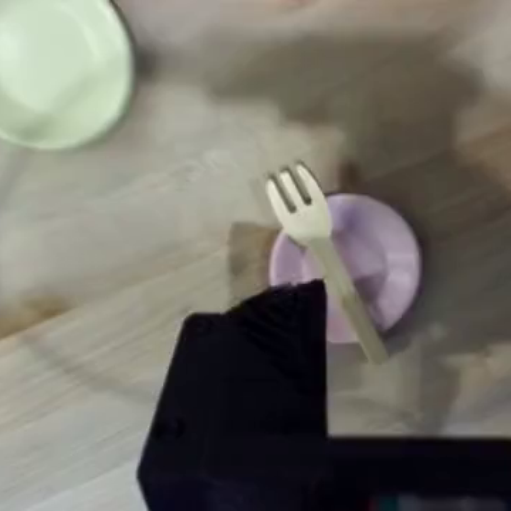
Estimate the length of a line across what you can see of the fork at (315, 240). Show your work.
Real size ~ 11.2 cm
Opposite edges: (282, 168), (373, 362)
Apparent size = sqrt((373 - 282)**2 + (362 - 168)**2) = 214 px
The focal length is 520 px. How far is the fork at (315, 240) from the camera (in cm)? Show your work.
Distance = focal length * real size / apparent size = 520 * 11.2 / 214 = 27.2 cm
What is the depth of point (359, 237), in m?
0.269
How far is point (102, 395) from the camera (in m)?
0.281
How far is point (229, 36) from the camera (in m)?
0.245
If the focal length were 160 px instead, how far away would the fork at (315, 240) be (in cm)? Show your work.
Distance = focal length * real size / apparent size = 160 * 11.2 / 214 = 8.4 cm
